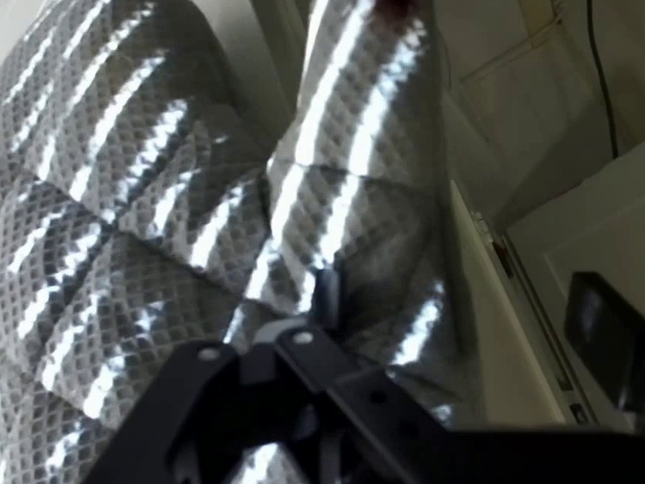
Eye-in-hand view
Depth to the grey quilted oven mitt located at (222, 221), please. Report lengths in mm. A rough figure will do. Leave out the unit.
168
Can you tell how far the spot at pixel (238, 63) is from the camera (mm)? A rough figure will do. Leave out the unit.
245
Between the spot at pixel (148, 116) and the spot at pixel (466, 145), what's closest to the camera?
spot at pixel (148, 116)
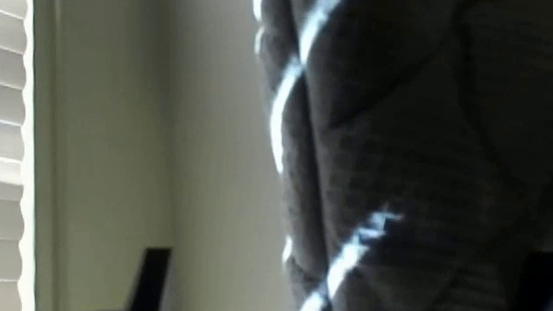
Depth to the spot at pixel (35, 146), please. Report lengths in mm. A rough figure will do. Leave out the unit.
346
Can you tell how far the pale panel located at (218, 120) is from the camera (mm)? A rough figure will do. Leave out the unit.
394
Between the spot at pixel (164, 188) and the spot at pixel (69, 217), what's closest to the camera?
spot at pixel (69, 217)
